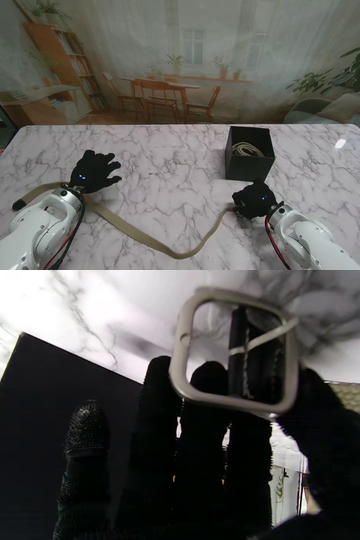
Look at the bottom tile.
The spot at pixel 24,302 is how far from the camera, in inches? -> 4.2 inches.
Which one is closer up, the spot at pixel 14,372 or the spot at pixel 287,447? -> The spot at pixel 14,372.
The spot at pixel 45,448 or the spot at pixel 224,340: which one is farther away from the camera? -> The spot at pixel 45,448.
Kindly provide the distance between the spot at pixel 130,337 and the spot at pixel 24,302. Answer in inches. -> 2.2 inches.
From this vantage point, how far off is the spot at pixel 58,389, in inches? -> 5.9 inches.
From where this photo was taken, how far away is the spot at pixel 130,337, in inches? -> 4.6 inches.
